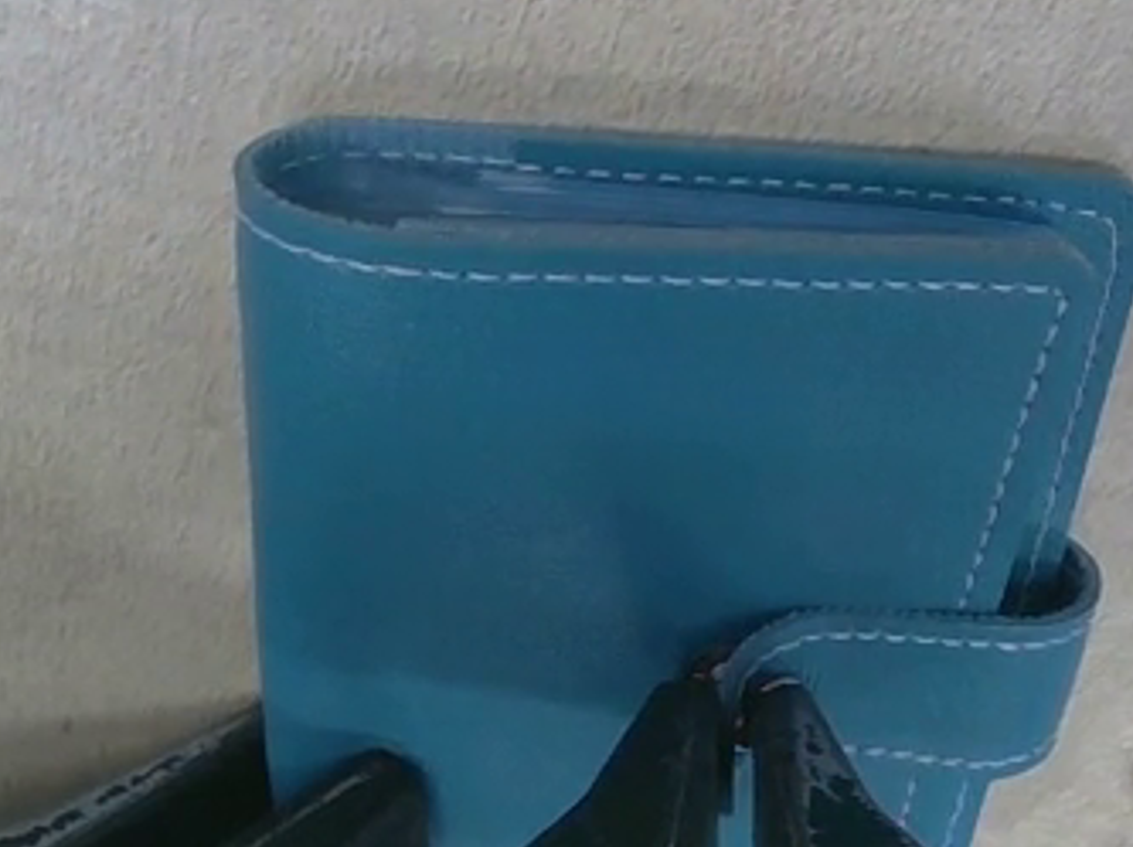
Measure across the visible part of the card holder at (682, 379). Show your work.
Real span: about 8.3 cm
Opposite edges: (252, 507), (1081, 551)
Span in pixels = sqrt((1081 - 252)^2 + (551 - 507)^2) = 830 px
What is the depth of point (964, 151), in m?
0.13
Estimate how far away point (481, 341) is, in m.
0.12
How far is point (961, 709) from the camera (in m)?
0.15
